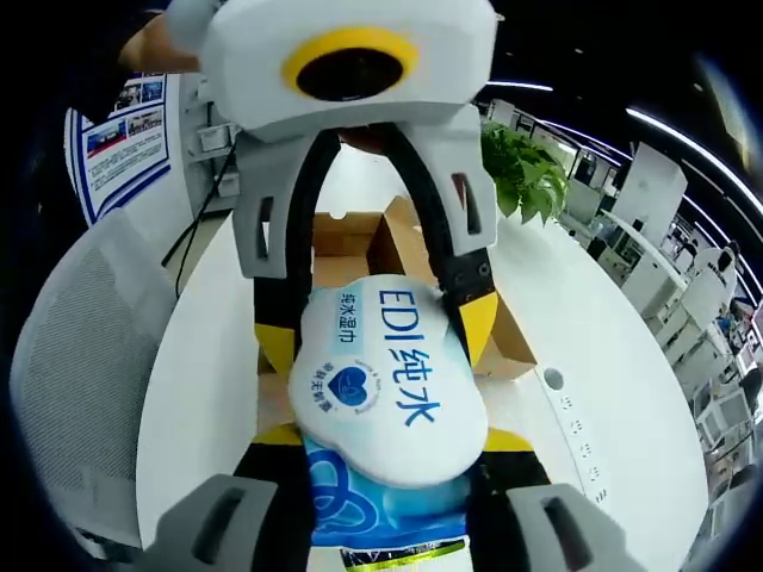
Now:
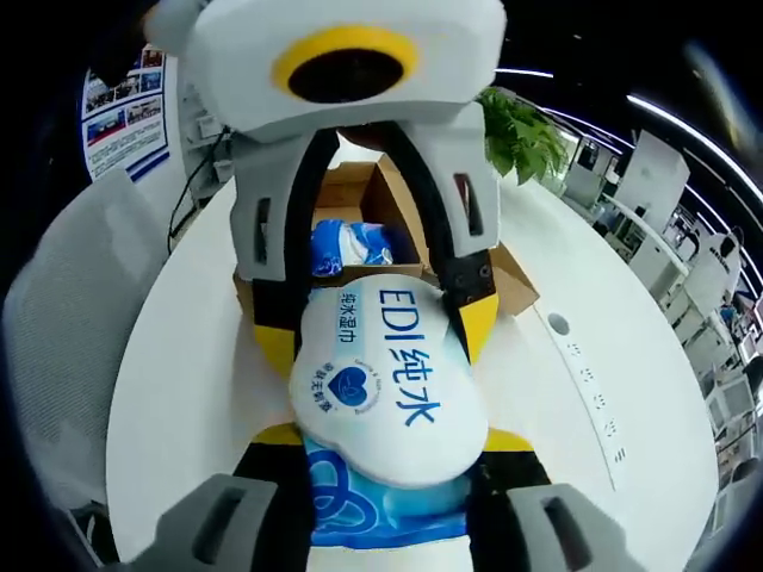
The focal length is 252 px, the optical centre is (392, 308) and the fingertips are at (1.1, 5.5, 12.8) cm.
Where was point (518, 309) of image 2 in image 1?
[517, 374]
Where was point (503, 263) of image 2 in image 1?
[503, 333]
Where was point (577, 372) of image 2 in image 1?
[567, 425]
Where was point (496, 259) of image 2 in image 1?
[496, 327]
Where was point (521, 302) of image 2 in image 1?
[520, 370]
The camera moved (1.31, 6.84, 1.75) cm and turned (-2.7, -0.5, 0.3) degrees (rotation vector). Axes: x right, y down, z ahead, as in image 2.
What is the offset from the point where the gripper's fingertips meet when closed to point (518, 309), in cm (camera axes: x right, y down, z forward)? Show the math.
In image 1: (517, 374)
Lens distortion: too large to triangulate
Depth by eye ≈ 26.6 cm
Right of the camera ≈ 14.6 cm
Down from the camera ≈ 0.1 cm
From the fingertips = (right, down, depth) - fingertips = (14.6, 0.1, 26.6) - (1.1, 5.5, 12.8) = (13.5, -5.4, 13.8) cm
Between the fingers? no
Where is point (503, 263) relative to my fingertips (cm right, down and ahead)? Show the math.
In image 1: (503, 333)
Lens distortion: too large to triangulate
Depth by eye ≈ 31.2 cm
Right of the camera ≈ 15.0 cm
Down from the camera ≈ -6.0 cm
From the fingertips = (right, down, depth) - fingertips = (15.0, -6.0, 31.2) - (1.1, 5.5, 12.8) = (13.9, -11.5, 18.4) cm
Between the fingers? no
